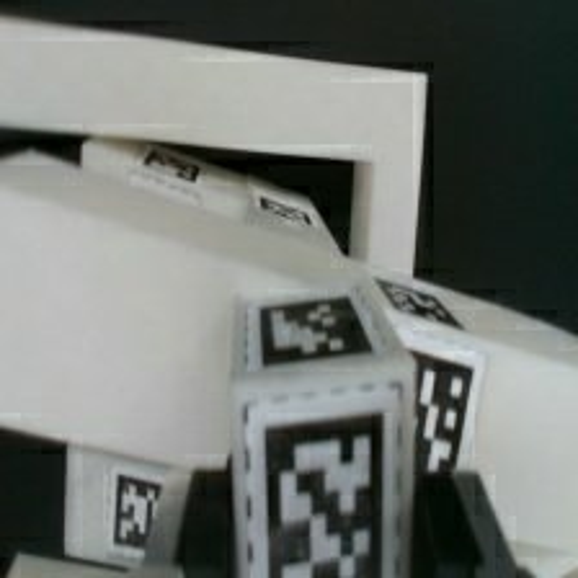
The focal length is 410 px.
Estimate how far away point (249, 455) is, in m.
0.067
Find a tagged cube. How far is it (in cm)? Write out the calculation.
Location: (323, 383)
Edge pixels: (236, 432), (411, 432)
Size in pixels = 411 - 236 = 175 px
True size ≈ 3.0 cm
Depth = focal length × true size / size in pixels = 410 × 3.0 / 175 = 7.0 cm
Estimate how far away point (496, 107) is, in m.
0.199
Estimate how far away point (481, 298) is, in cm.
21.2
